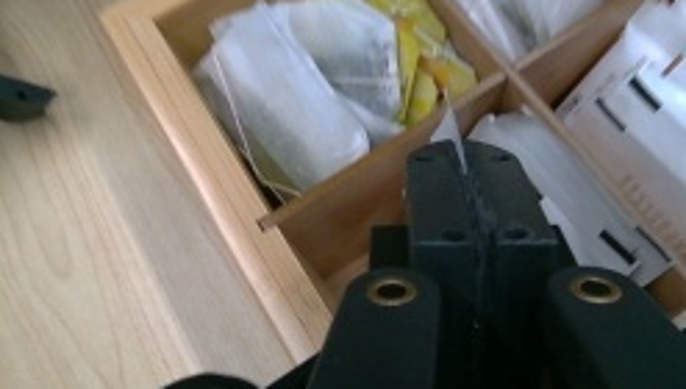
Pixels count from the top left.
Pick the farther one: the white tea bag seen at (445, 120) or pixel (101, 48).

Looks like pixel (101, 48).

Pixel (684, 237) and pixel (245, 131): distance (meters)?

They're about 0.115 meters apart.

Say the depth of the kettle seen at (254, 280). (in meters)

No kettle in view, so I can't say.

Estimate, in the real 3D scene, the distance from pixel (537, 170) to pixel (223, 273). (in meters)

Close to 0.118 meters.

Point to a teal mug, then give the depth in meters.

I don't see the teal mug anywhere in the frame.

